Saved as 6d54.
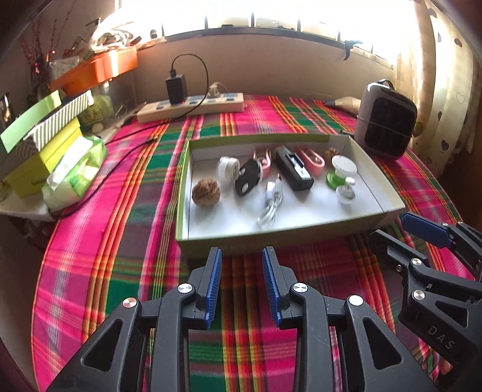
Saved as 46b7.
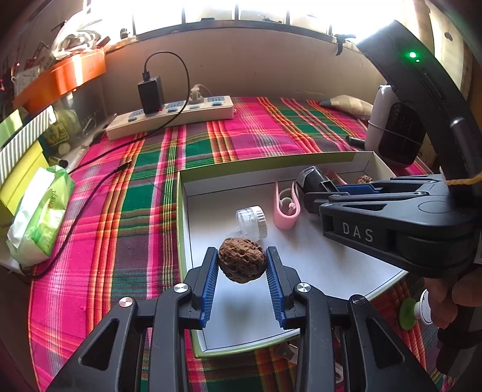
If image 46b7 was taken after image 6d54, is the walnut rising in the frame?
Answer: no
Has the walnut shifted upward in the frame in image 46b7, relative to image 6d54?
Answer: no
